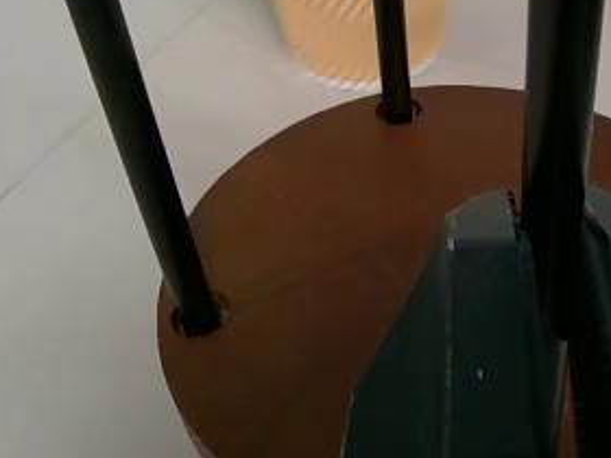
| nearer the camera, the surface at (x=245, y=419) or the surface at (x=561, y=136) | The surface at (x=561, y=136). |
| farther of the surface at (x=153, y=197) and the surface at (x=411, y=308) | The surface at (x=153, y=197). |
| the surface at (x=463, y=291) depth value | 7.1cm. |
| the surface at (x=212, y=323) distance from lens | 12.8cm. |
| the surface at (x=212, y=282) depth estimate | 13.5cm. |
